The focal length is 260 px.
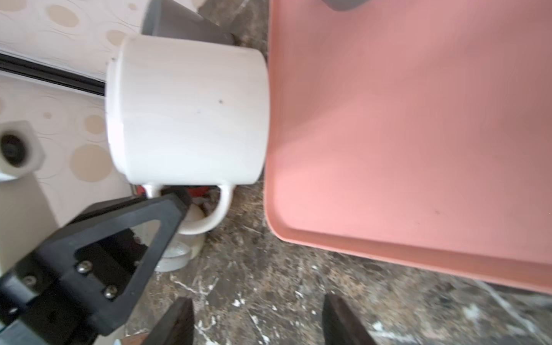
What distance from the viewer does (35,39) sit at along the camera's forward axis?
563 mm

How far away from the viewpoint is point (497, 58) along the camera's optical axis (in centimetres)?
15.9

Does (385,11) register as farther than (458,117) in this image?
Yes

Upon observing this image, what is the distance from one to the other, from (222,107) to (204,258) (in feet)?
0.983

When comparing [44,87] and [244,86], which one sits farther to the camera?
[44,87]

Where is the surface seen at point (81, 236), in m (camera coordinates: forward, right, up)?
(0.143, -0.113, -0.035)

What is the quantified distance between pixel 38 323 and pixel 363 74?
0.868 ft

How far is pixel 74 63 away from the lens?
2.127 feet

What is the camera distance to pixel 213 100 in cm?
13.7

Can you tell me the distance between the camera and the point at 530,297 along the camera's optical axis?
0.476 ft

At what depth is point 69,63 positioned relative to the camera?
2.133 ft

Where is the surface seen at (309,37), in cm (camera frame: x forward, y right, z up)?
(26.7, 3.4, 13.2)

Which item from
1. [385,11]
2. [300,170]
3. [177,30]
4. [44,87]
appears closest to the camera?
[385,11]

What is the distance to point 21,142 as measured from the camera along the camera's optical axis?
0.501 feet

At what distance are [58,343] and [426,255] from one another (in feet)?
0.718

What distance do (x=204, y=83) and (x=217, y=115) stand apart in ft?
0.056

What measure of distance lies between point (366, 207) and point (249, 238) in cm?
15.4

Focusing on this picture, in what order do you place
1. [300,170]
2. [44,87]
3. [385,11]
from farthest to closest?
[44,87], [300,170], [385,11]

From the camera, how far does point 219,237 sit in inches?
14.12

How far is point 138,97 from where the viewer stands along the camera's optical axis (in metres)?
0.125

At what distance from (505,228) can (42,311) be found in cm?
25.5

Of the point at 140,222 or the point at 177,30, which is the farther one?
the point at 177,30

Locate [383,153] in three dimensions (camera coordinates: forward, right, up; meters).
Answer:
(0.202, 0.081, 0.014)
